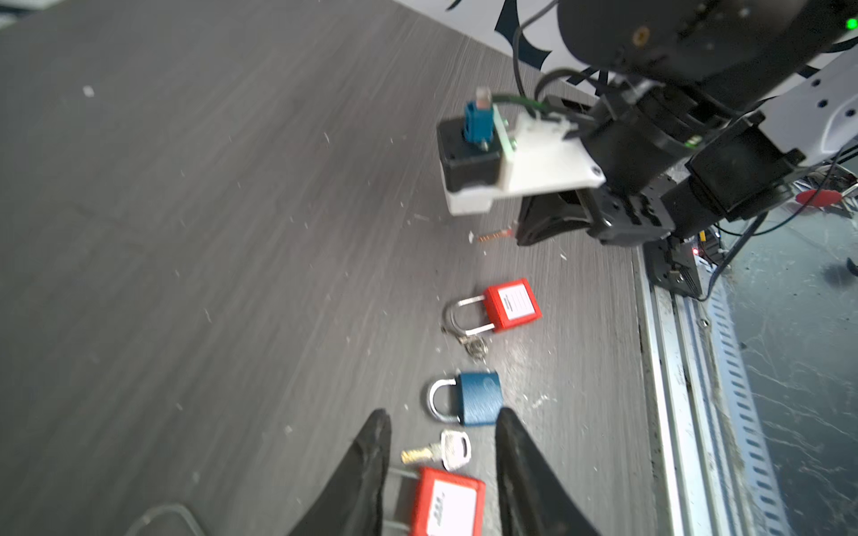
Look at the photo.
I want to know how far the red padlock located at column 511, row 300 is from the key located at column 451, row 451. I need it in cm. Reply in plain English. My estimate is 12.8 cm.
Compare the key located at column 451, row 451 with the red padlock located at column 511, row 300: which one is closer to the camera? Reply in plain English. I'd say the key.
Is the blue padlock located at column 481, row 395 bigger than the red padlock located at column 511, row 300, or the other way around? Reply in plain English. The red padlock, at its longest.
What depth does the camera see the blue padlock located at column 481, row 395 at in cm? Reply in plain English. Close to 24.2 cm.
